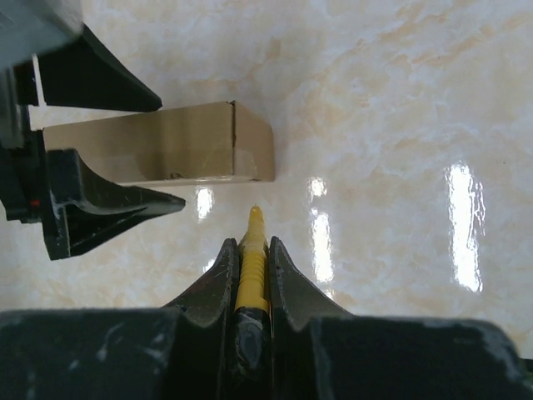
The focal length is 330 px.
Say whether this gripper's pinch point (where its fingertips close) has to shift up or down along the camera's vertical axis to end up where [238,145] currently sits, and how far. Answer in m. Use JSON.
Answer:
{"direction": "up", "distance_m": 0.059}

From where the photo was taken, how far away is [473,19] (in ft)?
0.825

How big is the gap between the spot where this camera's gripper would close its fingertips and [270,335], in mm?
66

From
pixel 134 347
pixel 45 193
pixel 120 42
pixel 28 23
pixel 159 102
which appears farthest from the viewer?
pixel 120 42

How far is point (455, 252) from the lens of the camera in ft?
0.863

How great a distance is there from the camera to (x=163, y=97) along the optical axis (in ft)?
1.124

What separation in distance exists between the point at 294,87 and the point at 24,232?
387 millimetres

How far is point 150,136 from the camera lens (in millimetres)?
240

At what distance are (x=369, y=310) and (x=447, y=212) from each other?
106 mm

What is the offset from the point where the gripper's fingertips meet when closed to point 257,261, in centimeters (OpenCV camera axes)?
(0.1, 0.1, -3.2)

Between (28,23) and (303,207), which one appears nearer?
(28,23)

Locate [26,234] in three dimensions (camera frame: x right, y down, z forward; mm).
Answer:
(-309, 41, 417)

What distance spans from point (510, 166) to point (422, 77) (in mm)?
98

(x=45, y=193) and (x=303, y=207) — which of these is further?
(x=303, y=207)

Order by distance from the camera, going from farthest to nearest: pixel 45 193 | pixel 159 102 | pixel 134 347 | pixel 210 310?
pixel 159 102 > pixel 45 193 > pixel 210 310 > pixel 134 347

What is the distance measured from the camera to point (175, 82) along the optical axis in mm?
337

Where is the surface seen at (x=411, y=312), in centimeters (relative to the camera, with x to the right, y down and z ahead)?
(12.3, 9.3, 27.6)

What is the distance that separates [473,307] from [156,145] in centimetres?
28.0

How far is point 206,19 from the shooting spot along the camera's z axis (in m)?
0.322

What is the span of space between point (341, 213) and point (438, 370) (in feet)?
0.870

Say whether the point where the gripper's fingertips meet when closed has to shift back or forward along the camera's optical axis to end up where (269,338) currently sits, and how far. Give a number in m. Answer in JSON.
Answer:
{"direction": "back", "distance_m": 0.064}

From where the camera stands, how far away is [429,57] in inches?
10.32

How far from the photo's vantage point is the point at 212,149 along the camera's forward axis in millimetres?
224

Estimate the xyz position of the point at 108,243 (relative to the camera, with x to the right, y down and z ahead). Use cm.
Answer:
(-18.2, 4.7, 37.5)

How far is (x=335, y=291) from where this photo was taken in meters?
0.295

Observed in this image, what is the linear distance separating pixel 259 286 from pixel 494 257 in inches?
9.40

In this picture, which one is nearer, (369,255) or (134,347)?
(134,347)
